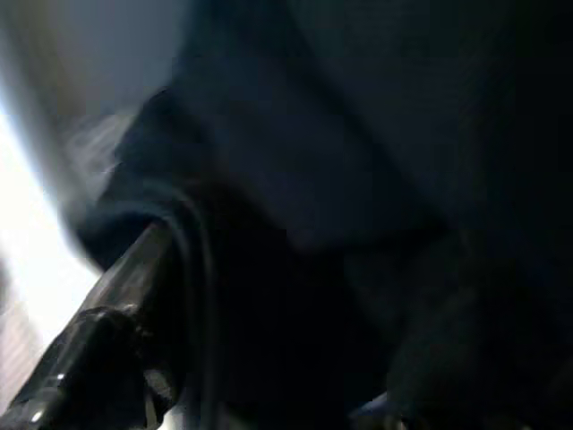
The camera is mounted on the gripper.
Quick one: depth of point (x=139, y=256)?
In this image, the depth of point (x=139, y=256) is roughly 0.064 metres.
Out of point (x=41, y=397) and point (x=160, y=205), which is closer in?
The nearer to the camera, of point (x=41, y=397) and point (x=160, y=205), is point (x=41, y=397).
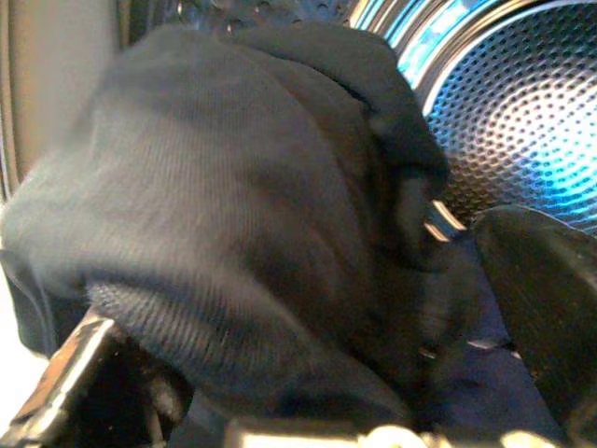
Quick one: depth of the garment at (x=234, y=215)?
In this image, the depth of the garment at (x=234, y=215) is roughly 0.065 metres.
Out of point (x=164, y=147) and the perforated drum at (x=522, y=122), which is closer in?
The nearer to the camera, of point (x=164, y=147) and the perforated drum at (x=522, y=122), is point (x=164, y=147).
